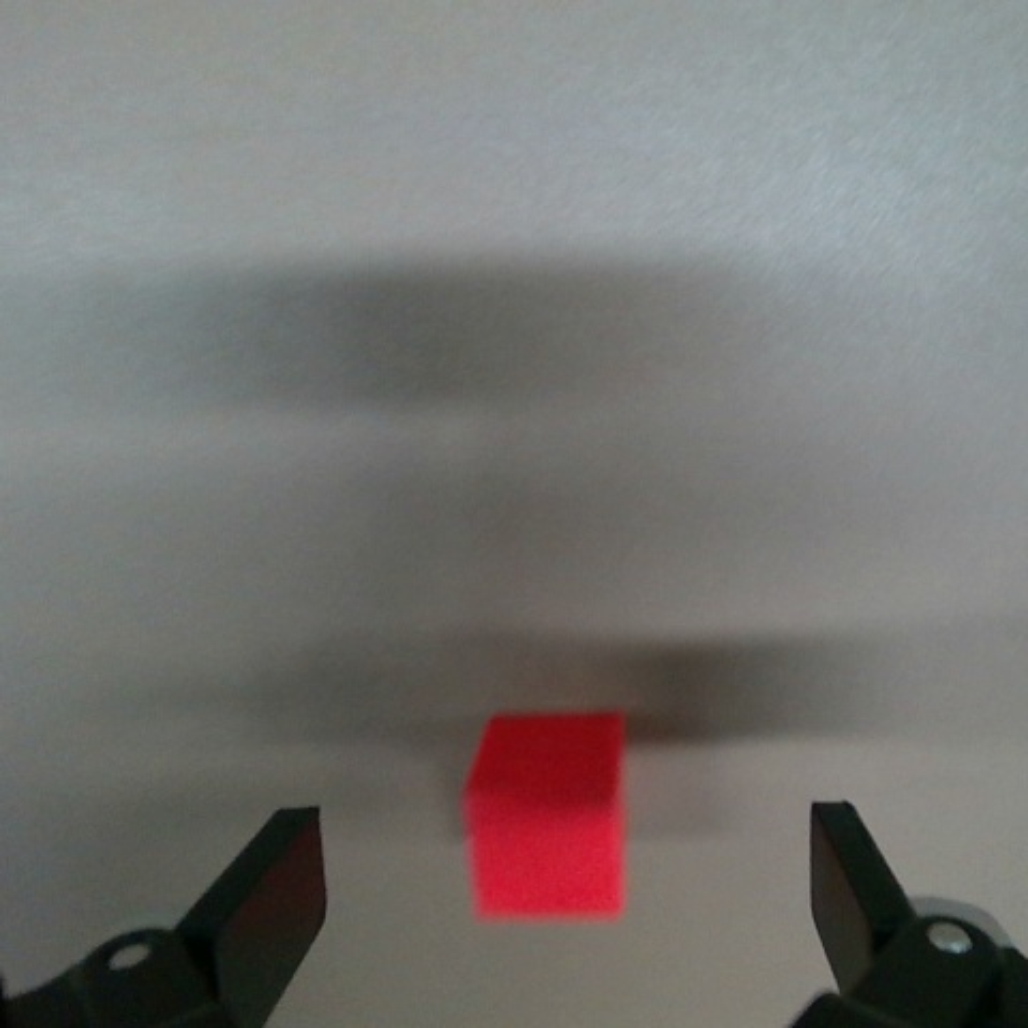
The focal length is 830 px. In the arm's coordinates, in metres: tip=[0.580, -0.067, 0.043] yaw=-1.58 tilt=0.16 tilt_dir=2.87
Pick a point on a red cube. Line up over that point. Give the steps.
Red cube: pixel (542, 793)
Going straight down, the gripper lands at: (585, 698)
Error right in the picture ≈ -0.008 m
Error up in the picture ≈ -0.008 m
Picture right, in the arm's axes = (cos(yaw), sin(yaw)) = (cos(-1.58), sin(-1.58)) = (-0.009, -1.000)
Picture up, in the arm's axes = (-sin(yaw), cos(yaw)) = (1.000, -0.009)
Move = error right * picture right + error up * picture up = -0.008 * (-0.009, -1.000) + (-0.008) * (1.000, -0.009) = (-0.008, 0.008) m
Goal = tip + move = (0.580, -0.067) + (-0.008, 0.008) = (0.572, -0.059) m
Length of the move = sqrt((-0.008)^2 + 0.008^2) = 0.011 m
Lined up already (within 0.02 m)? 0.011 < 0.02, so yes
